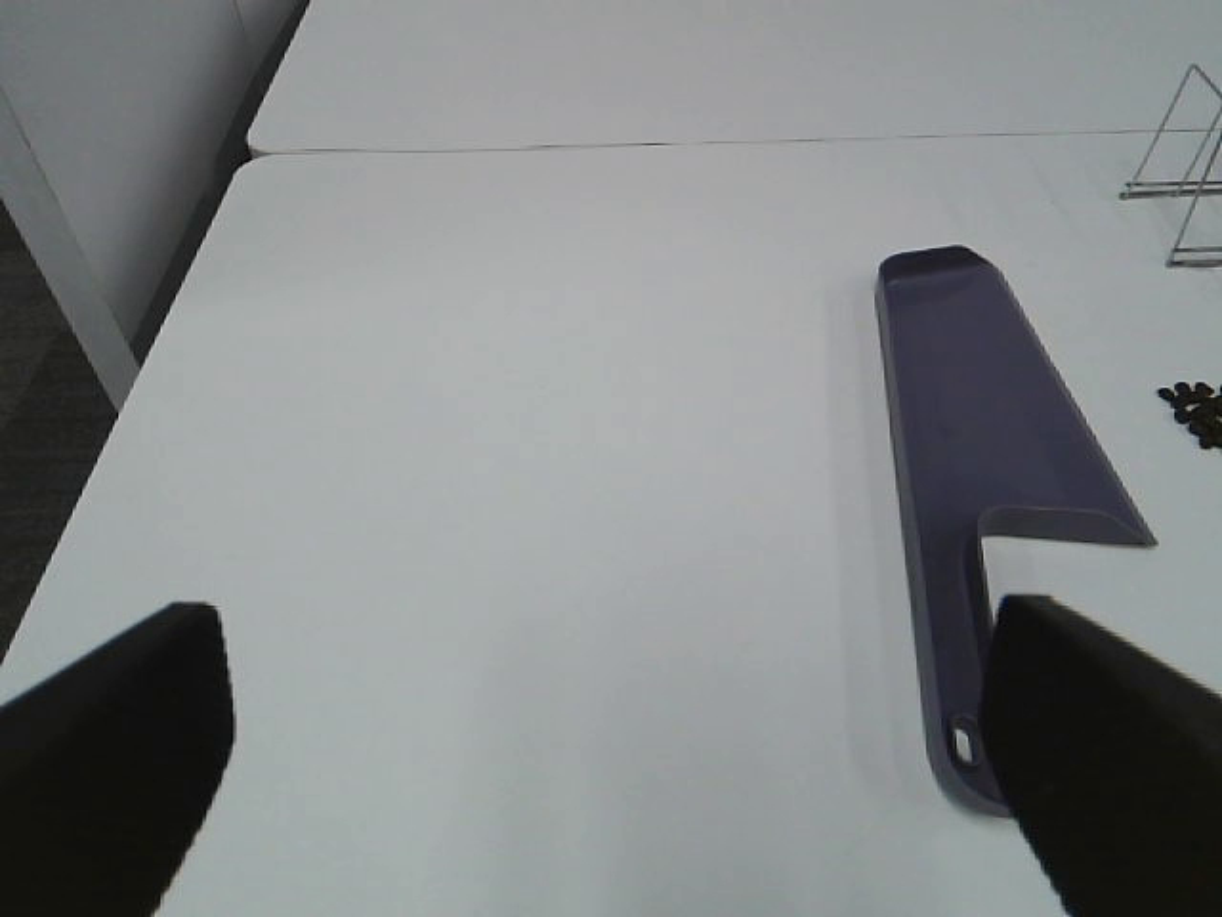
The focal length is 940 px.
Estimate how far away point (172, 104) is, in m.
0.675
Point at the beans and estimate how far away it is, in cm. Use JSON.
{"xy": [1196, 411], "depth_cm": 48.7}
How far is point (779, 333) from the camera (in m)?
0.532
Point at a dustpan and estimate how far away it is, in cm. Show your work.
Position in the image: (982, 404)
Endpoints: (904, 540), (1139, 512)
Size in the image = √((1139 - 904)² + (540 - 512)²) = 237 px
Actual size ≈ 11.2 cm
Distance = focal length · actual size / size in the image = 940 · 11.2 / 237 = 44.4 cm
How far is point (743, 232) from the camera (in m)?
0.594
